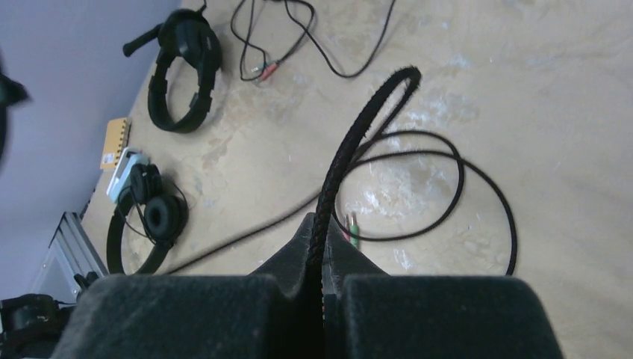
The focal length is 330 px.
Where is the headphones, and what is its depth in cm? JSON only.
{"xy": [185, 35], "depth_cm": 47.9}
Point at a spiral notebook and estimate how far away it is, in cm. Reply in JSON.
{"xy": [117, 131], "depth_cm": 65.2}
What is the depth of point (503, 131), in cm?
30.3
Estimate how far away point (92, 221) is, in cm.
67.3
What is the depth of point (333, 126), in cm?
40.0
